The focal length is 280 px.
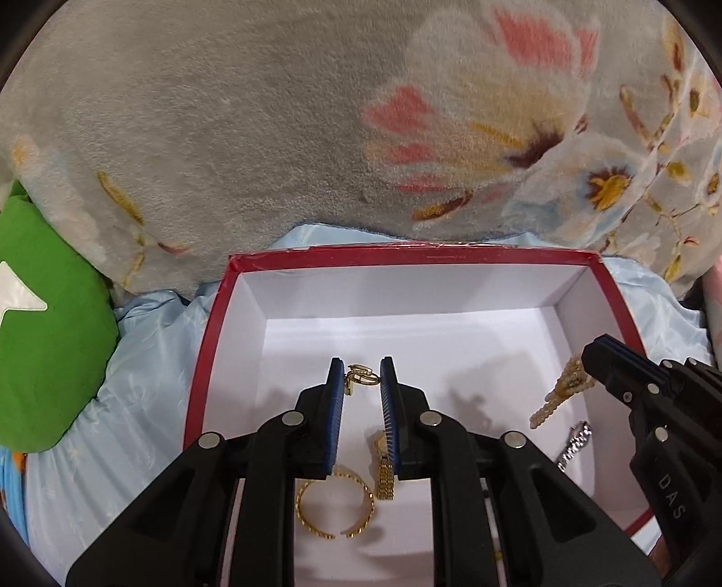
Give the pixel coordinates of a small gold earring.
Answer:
(358, 377)

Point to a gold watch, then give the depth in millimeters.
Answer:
(384, 469), 176 millimeters

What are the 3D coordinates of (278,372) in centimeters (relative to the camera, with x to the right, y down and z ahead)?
(-7.2, 7.0, 23.0)

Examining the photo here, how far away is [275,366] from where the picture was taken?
0.233 m

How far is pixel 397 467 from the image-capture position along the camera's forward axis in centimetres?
6.4

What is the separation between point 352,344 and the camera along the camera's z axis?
245mm

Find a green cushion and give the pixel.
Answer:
[50,351]

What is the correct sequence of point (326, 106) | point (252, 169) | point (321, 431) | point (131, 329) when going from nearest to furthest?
point (321, 431)
point (326, 106)
point (252, 169)
point (131, 329)

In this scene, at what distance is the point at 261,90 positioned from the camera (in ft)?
0.432

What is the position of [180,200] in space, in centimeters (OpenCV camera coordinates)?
(-15.1, -7.8, 18.8)

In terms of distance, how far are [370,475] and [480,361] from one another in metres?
0.138

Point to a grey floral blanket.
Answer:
(316, 136)

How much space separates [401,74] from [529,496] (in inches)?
7.85

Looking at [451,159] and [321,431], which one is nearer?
[321,431]

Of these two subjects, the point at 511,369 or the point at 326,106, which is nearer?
the point at 326,106

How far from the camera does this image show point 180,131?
14.0 centimetres

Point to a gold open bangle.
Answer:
[335, 506]

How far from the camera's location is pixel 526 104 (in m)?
0.137

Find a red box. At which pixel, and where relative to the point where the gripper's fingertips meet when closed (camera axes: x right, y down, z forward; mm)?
(216, 326), offset (-96, -13, 36)

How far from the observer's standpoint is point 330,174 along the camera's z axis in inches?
7.88

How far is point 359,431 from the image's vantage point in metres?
0.199

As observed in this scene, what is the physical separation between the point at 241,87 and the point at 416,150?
0.130m

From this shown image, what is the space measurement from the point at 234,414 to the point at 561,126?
33.6cm
